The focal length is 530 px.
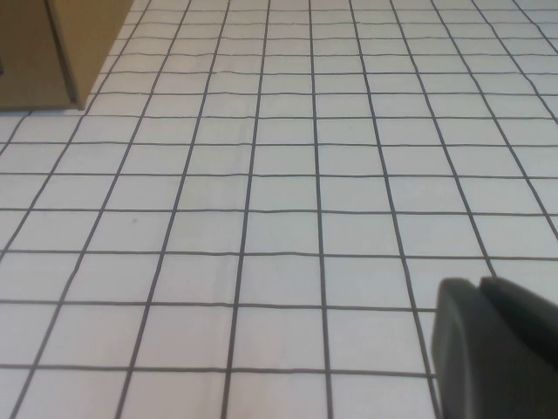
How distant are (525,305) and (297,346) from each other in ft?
0.59

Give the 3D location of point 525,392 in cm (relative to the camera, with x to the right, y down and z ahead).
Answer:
(3.5, 2.4, 7.3)

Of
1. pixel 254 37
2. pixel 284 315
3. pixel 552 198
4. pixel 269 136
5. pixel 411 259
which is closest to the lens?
pixel 284 315

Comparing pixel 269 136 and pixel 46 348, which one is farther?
pixel 269 136

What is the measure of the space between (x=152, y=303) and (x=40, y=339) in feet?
0.19

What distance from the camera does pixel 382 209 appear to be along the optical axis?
349 mm

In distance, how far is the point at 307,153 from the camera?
15.71 inches

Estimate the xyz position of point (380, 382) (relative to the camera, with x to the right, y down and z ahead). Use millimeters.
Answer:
(52, 80, 253)

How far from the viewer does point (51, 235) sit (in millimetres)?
336

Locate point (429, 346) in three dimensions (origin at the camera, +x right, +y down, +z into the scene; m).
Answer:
(0.080, 0.067, 0.268)

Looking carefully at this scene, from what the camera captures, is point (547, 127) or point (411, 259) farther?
point (547, 127)

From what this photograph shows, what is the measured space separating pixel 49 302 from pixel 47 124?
199 mm

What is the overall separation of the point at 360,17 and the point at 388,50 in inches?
3.62

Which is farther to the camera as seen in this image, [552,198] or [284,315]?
[552,198]

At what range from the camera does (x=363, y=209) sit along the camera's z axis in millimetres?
348

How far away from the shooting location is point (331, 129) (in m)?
0.42

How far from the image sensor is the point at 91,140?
1.374 feet

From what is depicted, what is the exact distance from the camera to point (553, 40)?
545 millimetres

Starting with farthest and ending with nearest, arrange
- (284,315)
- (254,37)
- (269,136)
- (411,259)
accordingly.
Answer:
1. (254,37)
2. (269,136)
3. (411,259)
4. (284,315)

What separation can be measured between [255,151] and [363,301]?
161 mm

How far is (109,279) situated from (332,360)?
0.14 meters

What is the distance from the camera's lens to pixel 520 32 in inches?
22.03

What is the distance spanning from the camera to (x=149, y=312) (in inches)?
11.29
